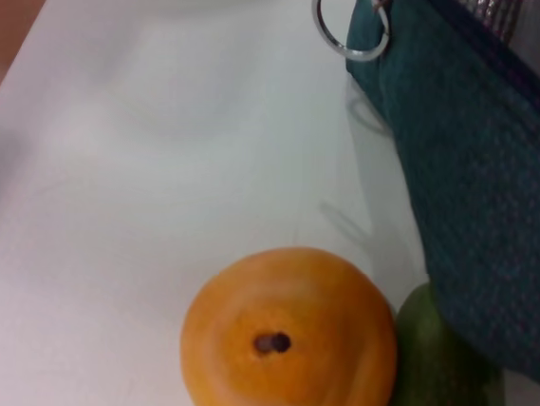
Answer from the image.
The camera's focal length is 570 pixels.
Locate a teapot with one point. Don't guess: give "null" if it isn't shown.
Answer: null
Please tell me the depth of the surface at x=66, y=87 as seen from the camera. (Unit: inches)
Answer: 10.7 in
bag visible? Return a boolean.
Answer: true
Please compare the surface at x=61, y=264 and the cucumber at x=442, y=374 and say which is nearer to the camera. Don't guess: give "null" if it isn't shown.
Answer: the cucumber at x=442, y=374
